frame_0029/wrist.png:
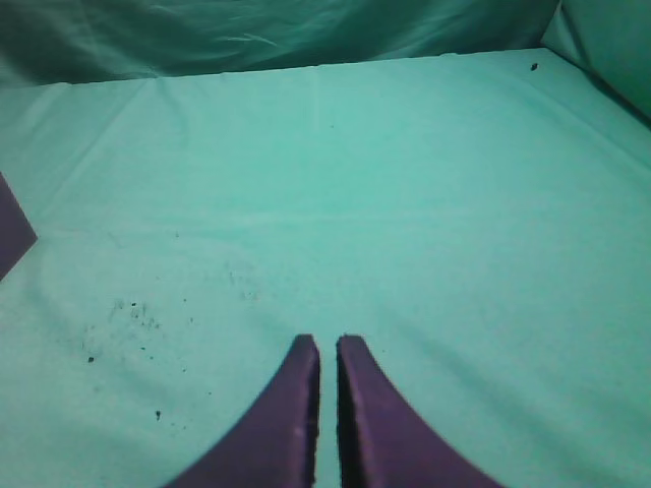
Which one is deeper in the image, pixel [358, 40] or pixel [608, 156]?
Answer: Pixel [358, 40] sits farther back.
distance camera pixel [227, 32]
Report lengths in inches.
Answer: Estimated at 27.0 in.
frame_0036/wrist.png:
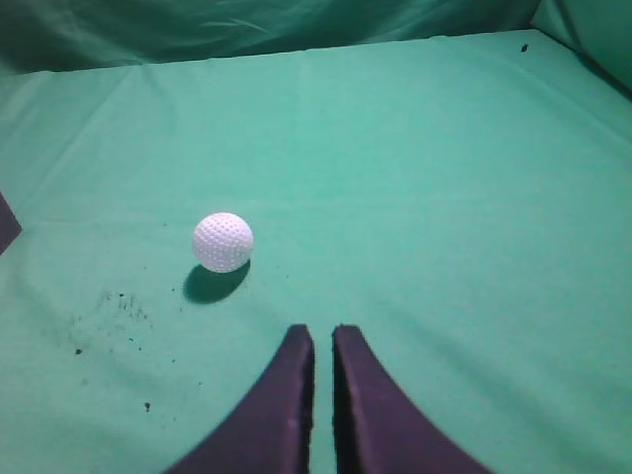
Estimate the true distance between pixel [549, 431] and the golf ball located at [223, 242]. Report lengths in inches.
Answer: It's about 8.2 in.
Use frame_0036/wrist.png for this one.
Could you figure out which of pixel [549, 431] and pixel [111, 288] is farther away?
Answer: I think pixel [111, 288].
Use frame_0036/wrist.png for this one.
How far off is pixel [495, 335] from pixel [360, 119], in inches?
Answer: approx 11.2 in
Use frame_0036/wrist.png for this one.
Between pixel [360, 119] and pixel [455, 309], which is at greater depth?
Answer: Pixel [360, 119], by depth.
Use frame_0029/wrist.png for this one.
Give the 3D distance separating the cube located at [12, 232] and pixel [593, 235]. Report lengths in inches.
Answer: ~17.0 in
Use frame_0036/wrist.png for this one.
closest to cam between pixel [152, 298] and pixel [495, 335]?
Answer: Should be pixel [495, 335].
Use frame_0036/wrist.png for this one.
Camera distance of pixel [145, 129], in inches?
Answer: Its depth is about 21.3 in.
